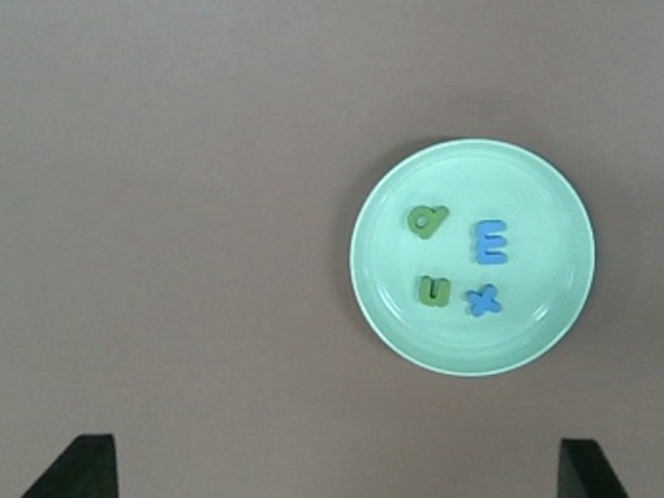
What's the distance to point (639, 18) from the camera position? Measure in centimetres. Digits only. 58.0
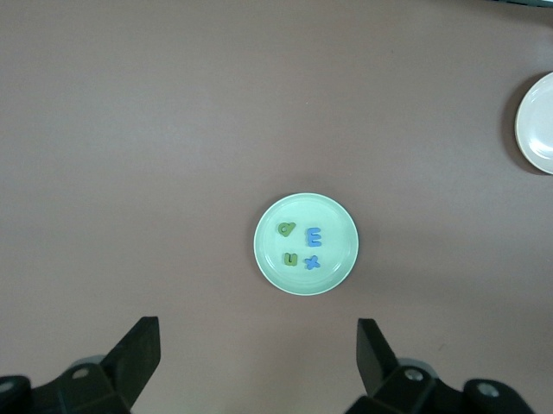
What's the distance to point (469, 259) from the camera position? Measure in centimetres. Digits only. 67.6
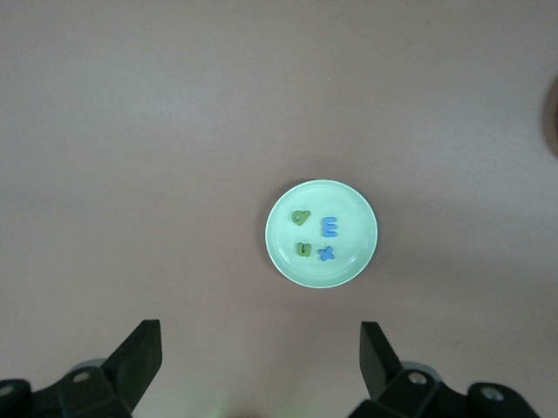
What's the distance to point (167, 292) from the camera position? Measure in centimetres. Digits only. 65.6
